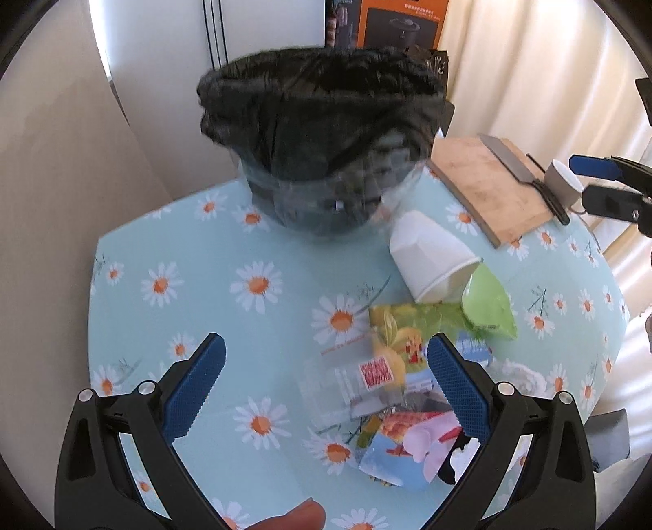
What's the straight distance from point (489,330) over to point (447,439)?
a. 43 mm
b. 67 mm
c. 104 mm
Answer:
c
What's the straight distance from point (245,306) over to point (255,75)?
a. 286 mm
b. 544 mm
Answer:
a
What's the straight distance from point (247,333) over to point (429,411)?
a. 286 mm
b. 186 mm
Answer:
b
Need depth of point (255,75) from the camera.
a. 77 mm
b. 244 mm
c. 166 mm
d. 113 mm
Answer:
b
